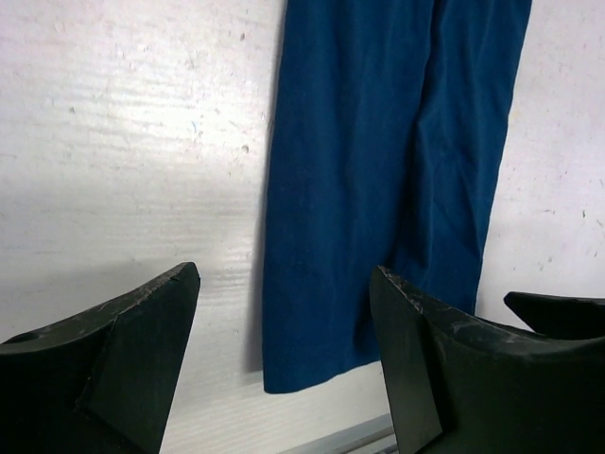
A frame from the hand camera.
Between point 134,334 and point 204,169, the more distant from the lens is point 204,169.
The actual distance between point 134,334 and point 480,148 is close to 278 millimeters.
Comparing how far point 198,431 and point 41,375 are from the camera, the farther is point 198,431.
